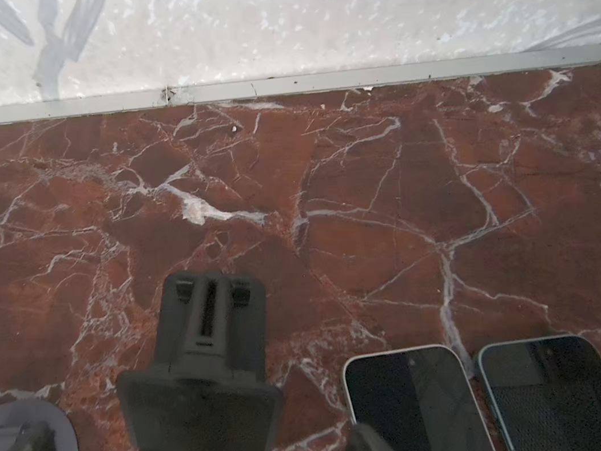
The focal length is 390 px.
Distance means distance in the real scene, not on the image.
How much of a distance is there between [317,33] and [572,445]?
0.320m

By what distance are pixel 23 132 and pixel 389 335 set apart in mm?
327

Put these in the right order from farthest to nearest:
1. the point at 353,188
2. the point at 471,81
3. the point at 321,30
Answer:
1. the point at 471,81
2. the point at 321,30
3. the point at 353,188

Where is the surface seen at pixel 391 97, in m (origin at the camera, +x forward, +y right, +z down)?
(0.370, 0.073, -0.105)

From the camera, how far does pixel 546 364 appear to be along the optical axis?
0.281 meters

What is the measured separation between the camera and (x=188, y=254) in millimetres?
273

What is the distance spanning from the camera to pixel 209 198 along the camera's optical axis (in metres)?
0.296

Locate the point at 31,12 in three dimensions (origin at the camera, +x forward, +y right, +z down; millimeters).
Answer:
(265, -213, -161)

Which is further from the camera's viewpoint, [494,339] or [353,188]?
[353,188]

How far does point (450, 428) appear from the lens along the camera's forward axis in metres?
0.253

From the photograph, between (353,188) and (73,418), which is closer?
(73,418)

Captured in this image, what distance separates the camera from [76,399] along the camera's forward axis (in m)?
0.218

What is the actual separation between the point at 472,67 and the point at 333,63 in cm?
12.4

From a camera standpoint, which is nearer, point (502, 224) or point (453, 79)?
point (502, 224)

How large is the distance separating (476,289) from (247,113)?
21.0cm

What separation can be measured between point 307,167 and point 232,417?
204 millimetres

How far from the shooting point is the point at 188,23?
0.316 metres

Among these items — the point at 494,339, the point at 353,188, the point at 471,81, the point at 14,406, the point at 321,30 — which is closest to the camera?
the point at 14,406

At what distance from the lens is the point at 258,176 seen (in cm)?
31.2

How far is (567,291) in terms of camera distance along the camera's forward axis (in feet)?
1.038

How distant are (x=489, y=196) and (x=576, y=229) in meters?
0.058

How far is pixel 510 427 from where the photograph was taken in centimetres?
26.1

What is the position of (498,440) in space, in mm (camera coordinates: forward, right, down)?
(265, 108, 116)
